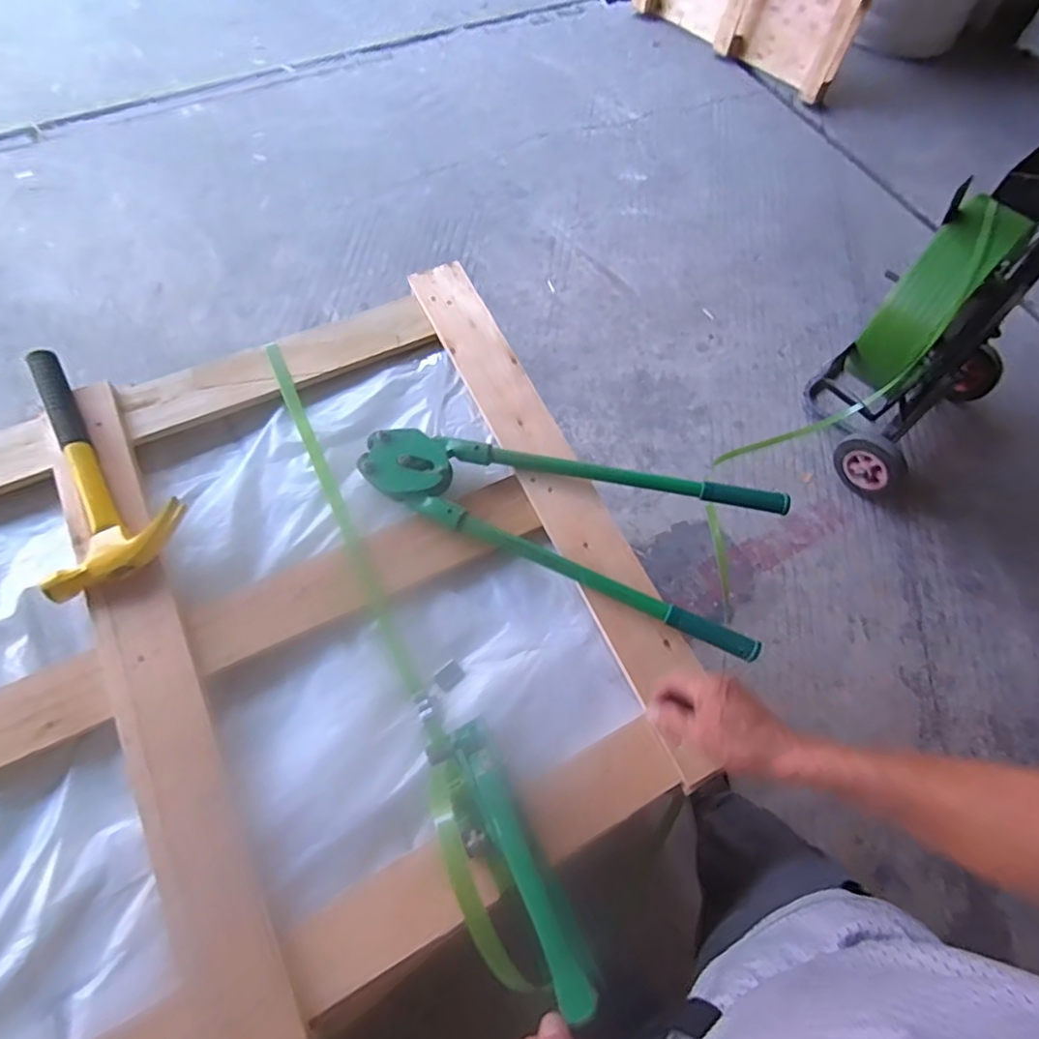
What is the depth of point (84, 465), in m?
0.663
